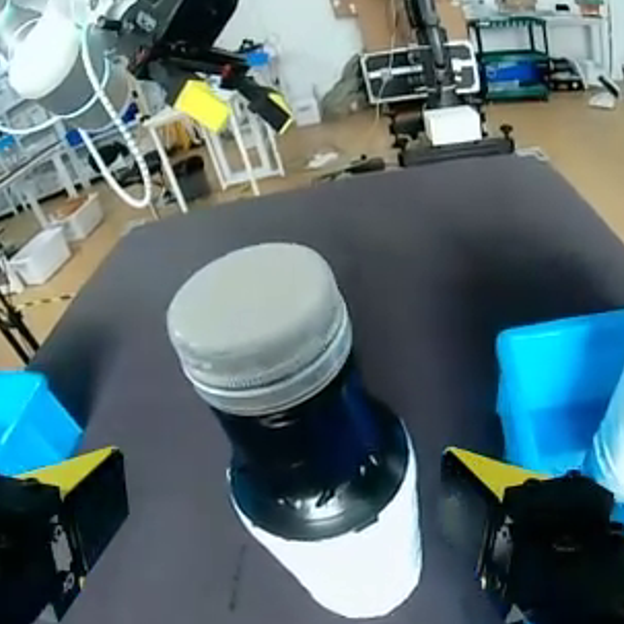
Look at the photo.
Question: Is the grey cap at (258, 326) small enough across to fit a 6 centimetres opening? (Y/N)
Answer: Y

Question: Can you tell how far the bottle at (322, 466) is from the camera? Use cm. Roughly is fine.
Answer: approx. 11 centimetres

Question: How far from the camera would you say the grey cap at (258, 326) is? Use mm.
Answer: approx. 88 millimetres

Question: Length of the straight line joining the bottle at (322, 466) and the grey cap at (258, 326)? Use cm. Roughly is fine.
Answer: approx. 5 centimetres

